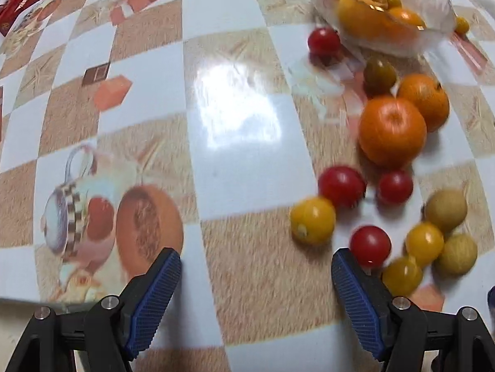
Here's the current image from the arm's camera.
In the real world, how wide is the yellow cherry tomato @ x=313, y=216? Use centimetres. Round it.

Roughly 2 centimetres

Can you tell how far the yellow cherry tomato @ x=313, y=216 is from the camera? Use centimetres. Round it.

Roughly 11 centimetres

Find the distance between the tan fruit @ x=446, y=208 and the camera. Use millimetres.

Roughly 105 millimetres

